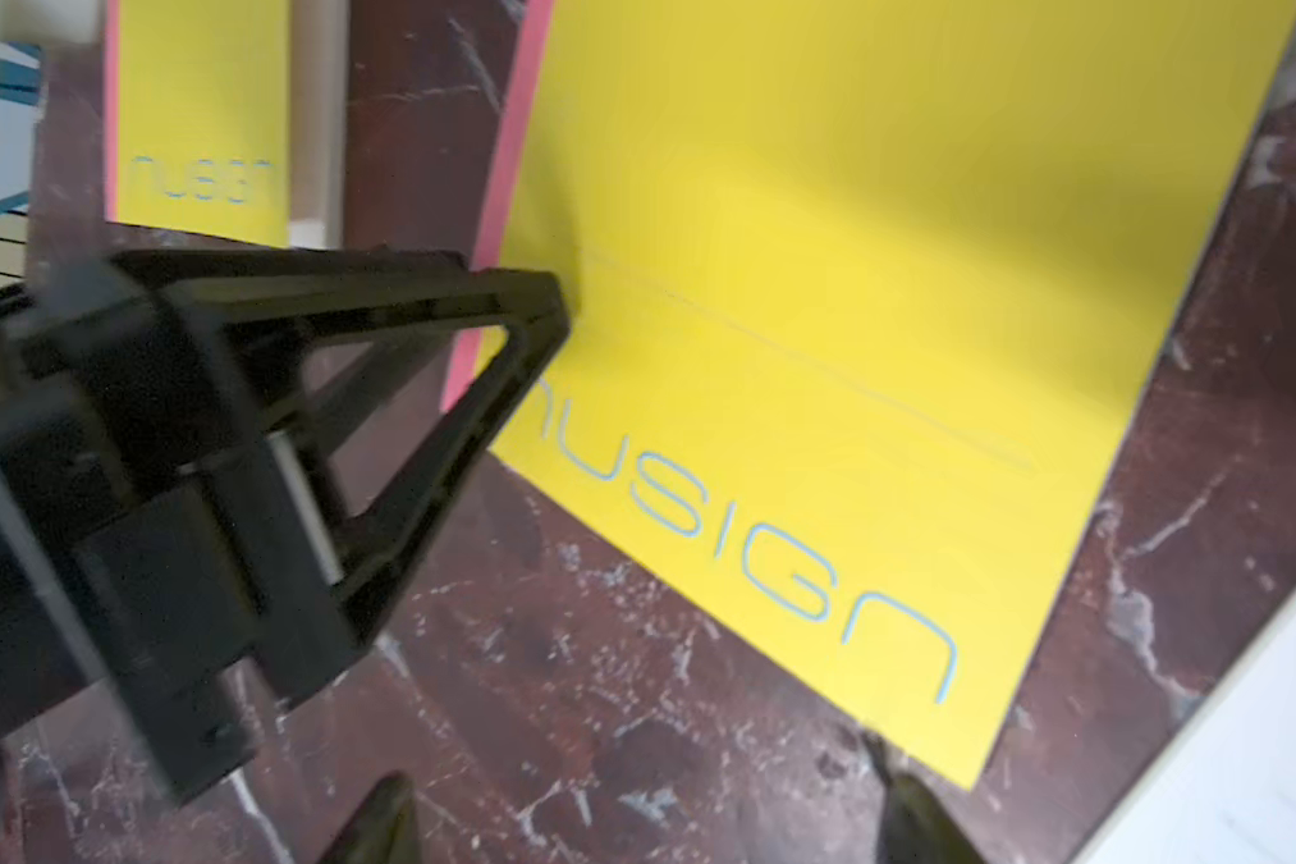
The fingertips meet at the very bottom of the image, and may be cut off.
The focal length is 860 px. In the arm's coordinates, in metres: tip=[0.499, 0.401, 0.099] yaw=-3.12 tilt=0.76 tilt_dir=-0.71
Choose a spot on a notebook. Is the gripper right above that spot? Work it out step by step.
Notebook: pixel (896, 35)
Spot straight below the gripper: (901, 622)
Gap right in the image ≈ 0.002 m
Gap up in the image ≈ 0.101 m
Image right, in the arm's axes = (cos(yaw), sin(yaw)) = (cos(-3.12), sin(-3.12)) = (-1.000, -0.022)
Image up, in the arm's axes = (-sin(yaw), cos(yaw)) = (0.022, -1.000)
Move = gap right * image right + gap up * image up = 0.002 * (-1.000, -0.022) + 0.101 * (0.022, -1.000) = (0.000, -0.101) m
Target = tip + move = (0.499, 0.401) + (0.000, -0.101) = (0.499, 0.300) m
Length of the move = sqrt(0.000^2 + (-0.101)^2) = 0.101 m
Lined up (within 0.02 m)? 0.101 >= 0.02, so no
